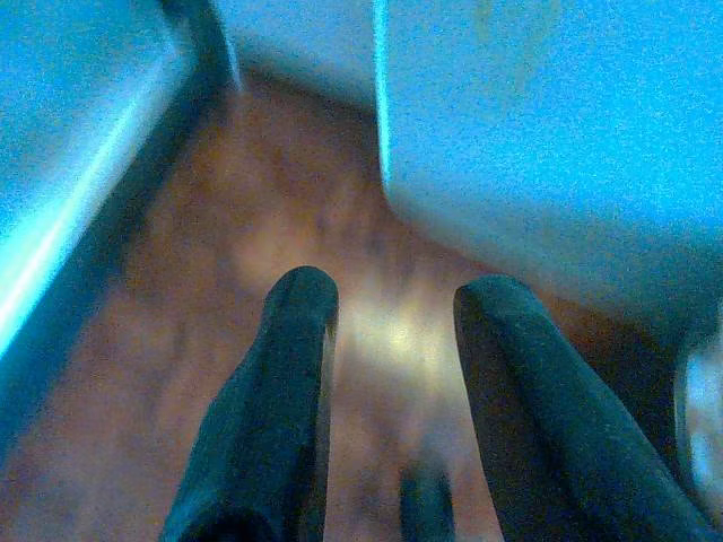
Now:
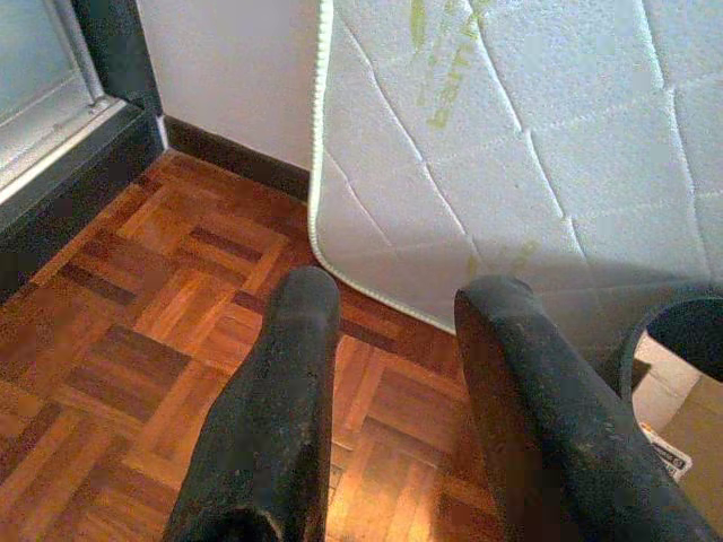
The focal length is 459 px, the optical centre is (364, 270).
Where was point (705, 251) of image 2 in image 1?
out of view
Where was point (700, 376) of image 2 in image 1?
out of view
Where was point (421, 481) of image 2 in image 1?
hidden
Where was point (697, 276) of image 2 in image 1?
out of view
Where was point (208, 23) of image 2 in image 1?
out of view
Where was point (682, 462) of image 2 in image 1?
out of view
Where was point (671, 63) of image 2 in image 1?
out of view
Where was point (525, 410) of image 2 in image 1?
on the gripper
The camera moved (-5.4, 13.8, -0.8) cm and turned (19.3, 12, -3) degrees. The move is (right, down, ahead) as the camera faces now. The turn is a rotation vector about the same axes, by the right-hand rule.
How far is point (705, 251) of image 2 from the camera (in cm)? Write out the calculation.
In image 1: out of view, so can't triangulate
Depth by eye: about 41.8 cm
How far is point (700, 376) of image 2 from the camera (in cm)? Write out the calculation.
In image 1: out of view, so can't triangulate
Depth by eye: about 46.0 cm
